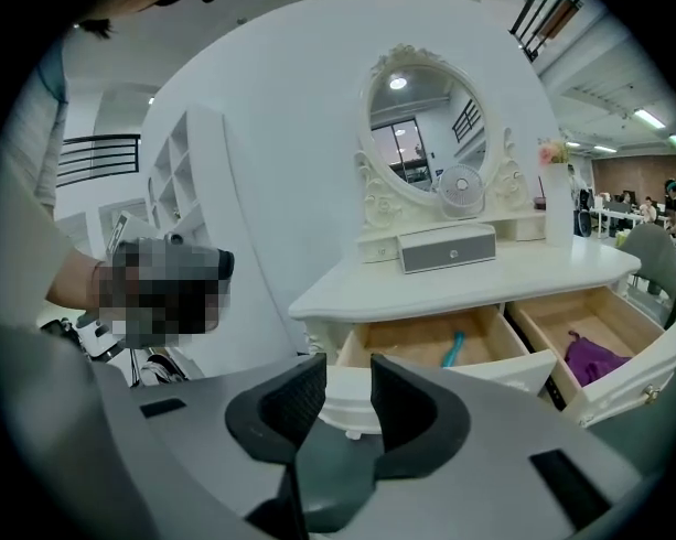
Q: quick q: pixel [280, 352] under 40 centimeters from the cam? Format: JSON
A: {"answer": false}
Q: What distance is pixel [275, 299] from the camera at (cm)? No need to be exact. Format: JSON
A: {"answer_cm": 103}
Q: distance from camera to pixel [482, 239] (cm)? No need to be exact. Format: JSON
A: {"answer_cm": 32}
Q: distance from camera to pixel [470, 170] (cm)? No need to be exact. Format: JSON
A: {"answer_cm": 41}
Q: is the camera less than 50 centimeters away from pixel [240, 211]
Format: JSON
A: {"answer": false}
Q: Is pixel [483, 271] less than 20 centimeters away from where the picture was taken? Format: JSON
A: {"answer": false}
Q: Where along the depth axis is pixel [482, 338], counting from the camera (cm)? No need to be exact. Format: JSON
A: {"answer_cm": 29}
